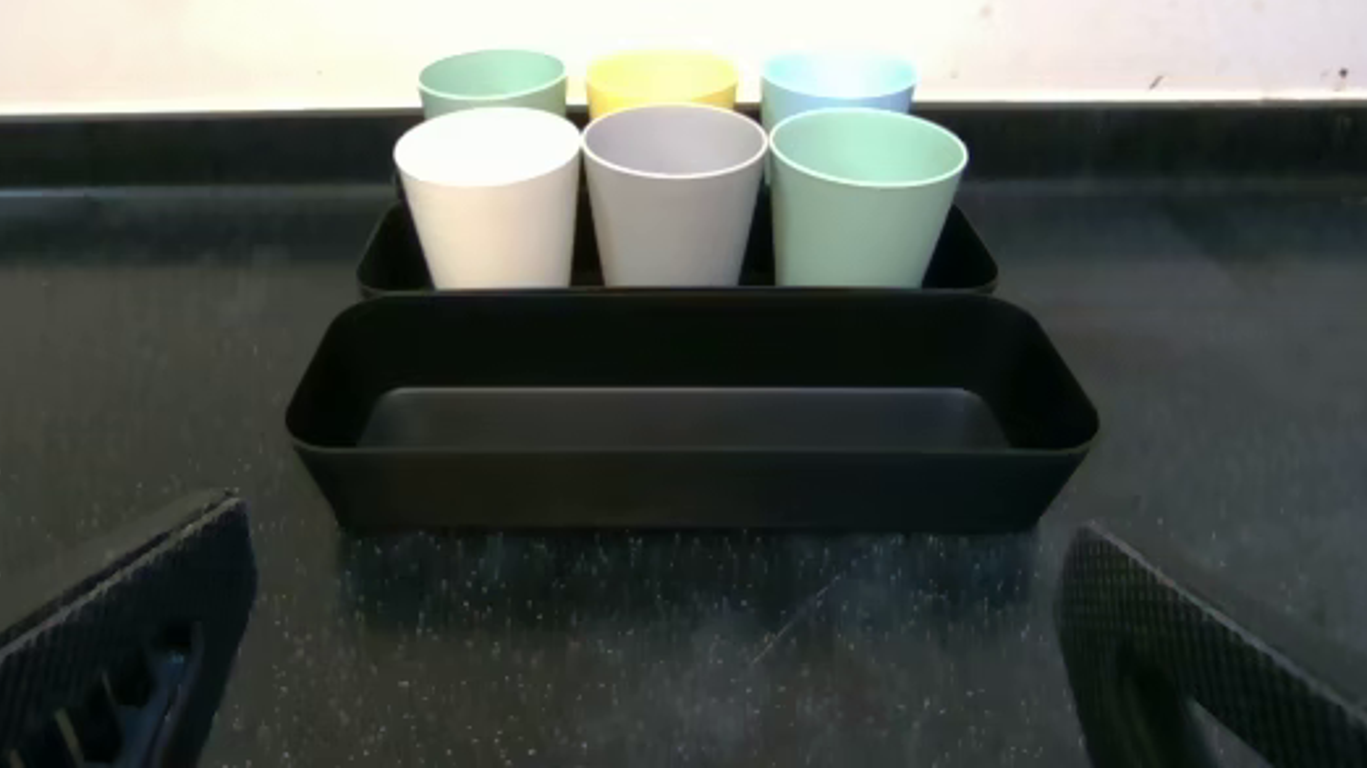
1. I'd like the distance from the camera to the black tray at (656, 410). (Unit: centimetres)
34.1
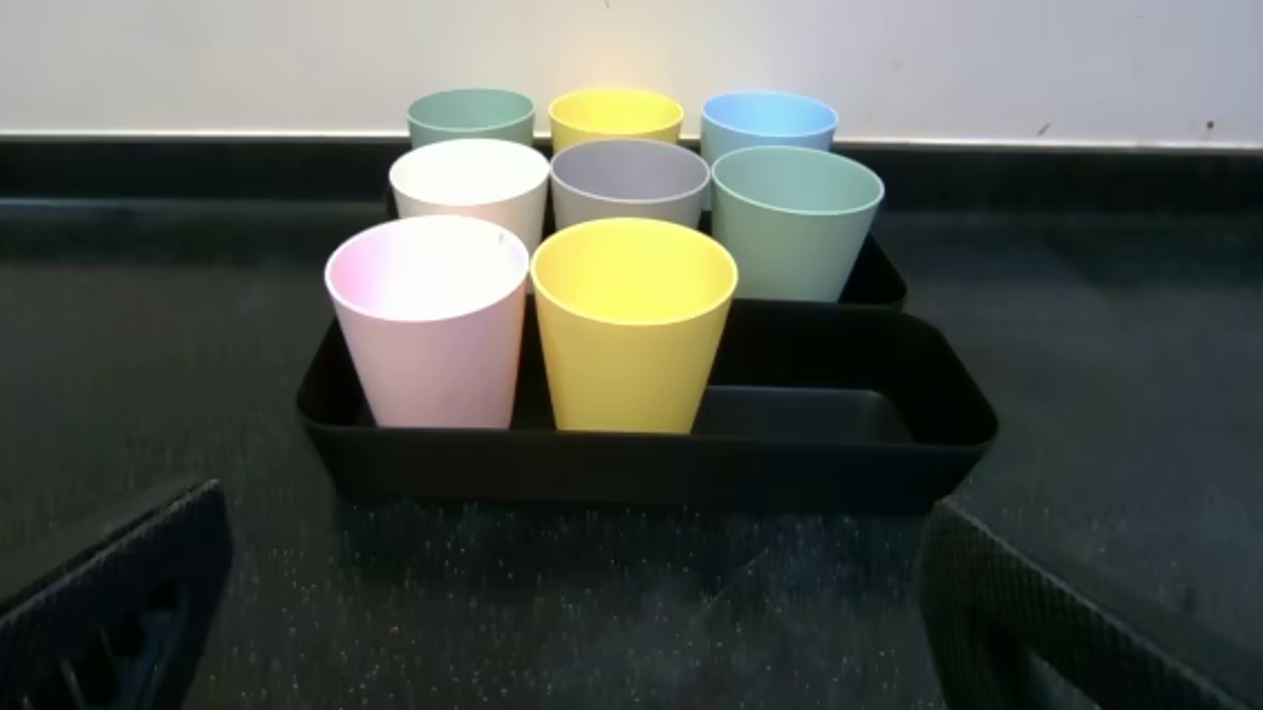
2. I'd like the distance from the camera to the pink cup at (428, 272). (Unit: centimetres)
30.7
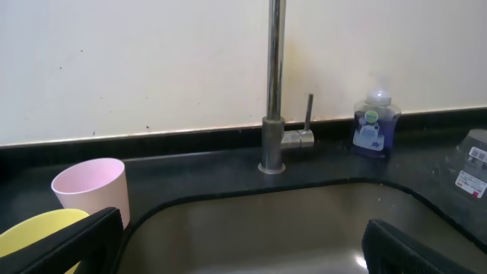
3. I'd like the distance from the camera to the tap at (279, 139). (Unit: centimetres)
40.6
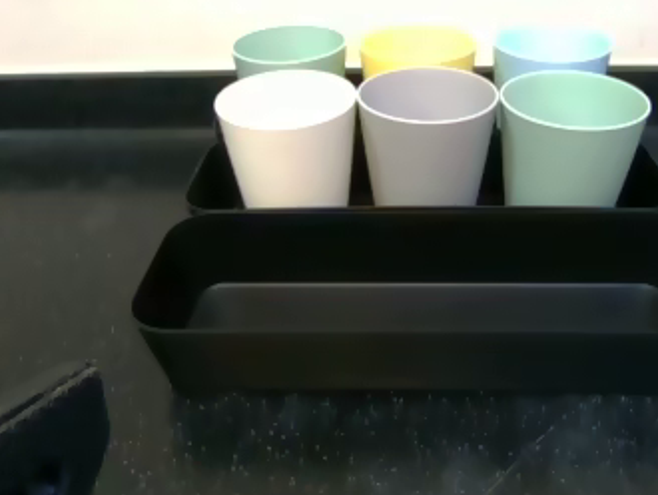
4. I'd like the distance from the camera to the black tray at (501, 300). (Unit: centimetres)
34.0
